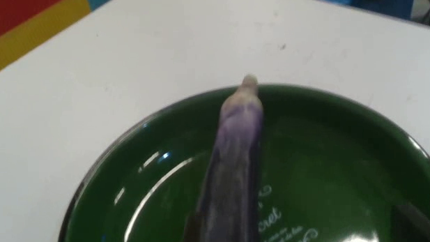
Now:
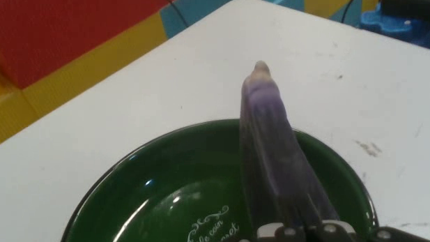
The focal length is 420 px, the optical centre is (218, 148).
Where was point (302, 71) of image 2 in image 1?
[241, 42]
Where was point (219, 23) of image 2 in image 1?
out of view
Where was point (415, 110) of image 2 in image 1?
[363, 79]
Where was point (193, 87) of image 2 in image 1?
[120, 63]
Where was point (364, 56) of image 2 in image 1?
[307, 24]
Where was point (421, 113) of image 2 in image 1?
[370, 81]
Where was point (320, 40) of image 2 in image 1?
[259, 8]
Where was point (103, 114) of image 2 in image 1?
[13, 99]
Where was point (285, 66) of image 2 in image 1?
[223, 37]
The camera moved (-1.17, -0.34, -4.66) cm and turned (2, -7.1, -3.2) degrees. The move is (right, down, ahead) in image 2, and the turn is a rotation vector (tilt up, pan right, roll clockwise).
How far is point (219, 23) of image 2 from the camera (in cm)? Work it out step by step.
In image 1: out of view, so can't triangulate
Estimated depth ≈ 55.7 cm
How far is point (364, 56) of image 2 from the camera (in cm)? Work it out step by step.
In image 1: (307, 24)
Lens distortion: small
Without the rotation = (307, 24) rotated by (-2, 7.1, 3.2) degrees = (369, 42)
Parallax in y = 42 - 56 = -14 px
Pixels from centre = 42 - 148 = -106 px
Depth = (focal length · move down - pixels from centre · move ahead) / parallax = (420 · (-0.34) - (-106) · (-4.66)) / (-14) = (-142.8 - 493.96) / (-14) = -636.76 / (-14) = 45.5 cm
